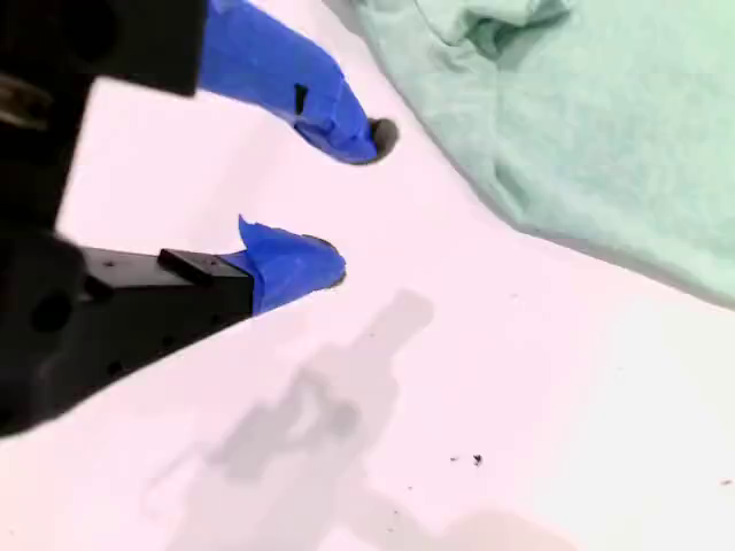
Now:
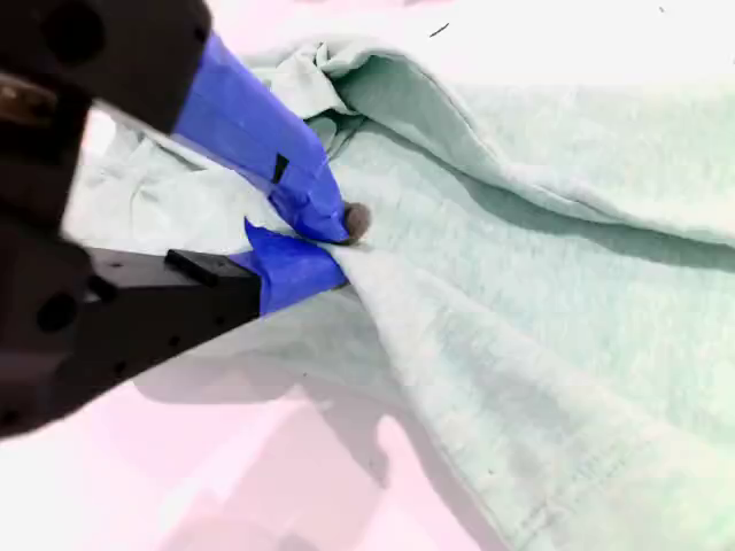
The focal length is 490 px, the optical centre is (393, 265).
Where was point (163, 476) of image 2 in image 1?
[359, 250]
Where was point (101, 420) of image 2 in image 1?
[294, 202]
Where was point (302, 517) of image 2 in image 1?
[496, 289]
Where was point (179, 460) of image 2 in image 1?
[373, 239]
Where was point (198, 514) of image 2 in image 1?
[394, 280]
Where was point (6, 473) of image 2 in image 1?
[207, 237]
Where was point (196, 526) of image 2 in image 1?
[394, 288]
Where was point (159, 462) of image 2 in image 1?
[354, 238]
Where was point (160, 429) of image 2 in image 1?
[352, 213]
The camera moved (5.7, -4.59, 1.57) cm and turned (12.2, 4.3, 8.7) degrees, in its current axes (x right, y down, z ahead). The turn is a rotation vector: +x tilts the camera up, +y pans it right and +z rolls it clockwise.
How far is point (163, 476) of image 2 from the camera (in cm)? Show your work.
Match in image 1: (359, 250)
Lens distortion: too large to triangulate
Depth by eye ≈ 18.5 cm
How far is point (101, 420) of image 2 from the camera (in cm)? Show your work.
Match in image 1: (294, 202)
Lens distortion: too large to triangulate
Depth by eye ≈ 20.9 cm
